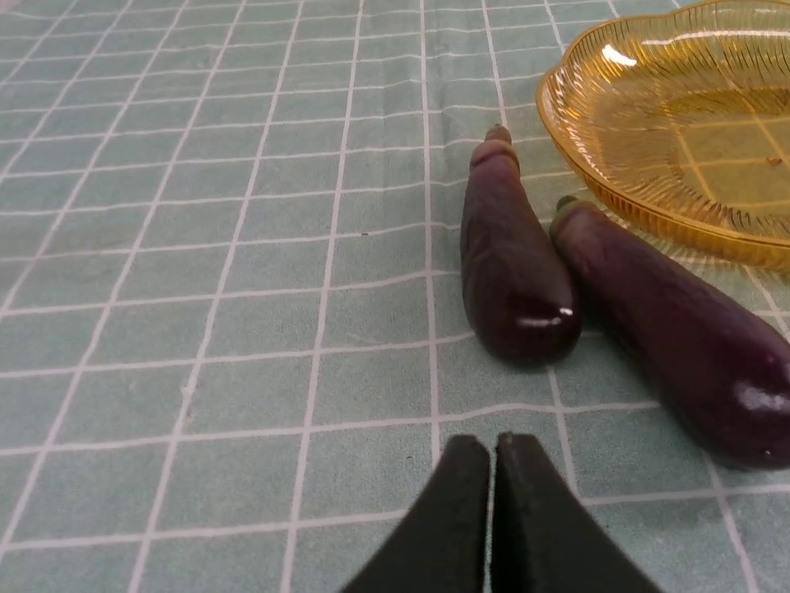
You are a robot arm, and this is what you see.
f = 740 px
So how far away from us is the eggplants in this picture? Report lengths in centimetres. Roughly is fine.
27
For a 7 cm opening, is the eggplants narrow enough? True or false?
True
